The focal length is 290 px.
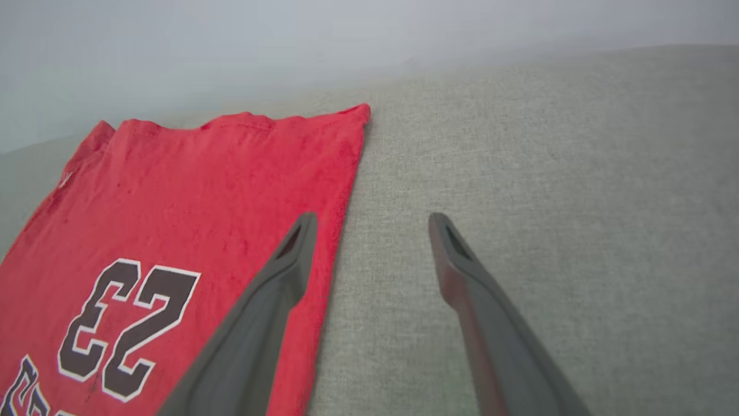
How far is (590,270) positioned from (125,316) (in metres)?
0.30

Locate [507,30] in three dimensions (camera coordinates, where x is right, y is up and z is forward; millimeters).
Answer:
(169, 213, 336)

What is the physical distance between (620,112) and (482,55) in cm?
21.3

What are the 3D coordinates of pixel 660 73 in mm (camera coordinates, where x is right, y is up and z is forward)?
(241, 109, 219)

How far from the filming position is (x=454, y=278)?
3.22 inches

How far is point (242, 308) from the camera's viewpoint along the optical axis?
67 mm

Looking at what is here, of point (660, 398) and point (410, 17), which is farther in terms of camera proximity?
point (410, 17)

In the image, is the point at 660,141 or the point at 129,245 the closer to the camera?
the point at 660,141

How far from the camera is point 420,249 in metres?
0.17

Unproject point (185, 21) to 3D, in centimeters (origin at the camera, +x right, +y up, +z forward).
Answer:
(-23.2, 23.4, 34.6)

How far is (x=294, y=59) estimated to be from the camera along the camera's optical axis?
0.39m

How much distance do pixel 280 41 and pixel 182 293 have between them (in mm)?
327

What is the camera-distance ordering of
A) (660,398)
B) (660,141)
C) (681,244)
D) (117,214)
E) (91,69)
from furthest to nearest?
(91,69) > (117,214) > (660,141) > (681,244) > (660,398)

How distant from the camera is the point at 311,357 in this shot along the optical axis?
0.509 ft

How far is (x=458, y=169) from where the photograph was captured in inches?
7.86

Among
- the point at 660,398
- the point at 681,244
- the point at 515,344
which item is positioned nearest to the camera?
the point at 515,344

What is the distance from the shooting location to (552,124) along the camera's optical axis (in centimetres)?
20.7

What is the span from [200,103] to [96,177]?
22.9 centimetres

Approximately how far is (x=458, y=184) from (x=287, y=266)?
144mm

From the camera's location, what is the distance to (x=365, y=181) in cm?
20.9

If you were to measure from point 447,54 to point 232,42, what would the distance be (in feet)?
0.94

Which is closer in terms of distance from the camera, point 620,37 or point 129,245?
point 129,245

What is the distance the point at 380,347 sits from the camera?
15.2 cm
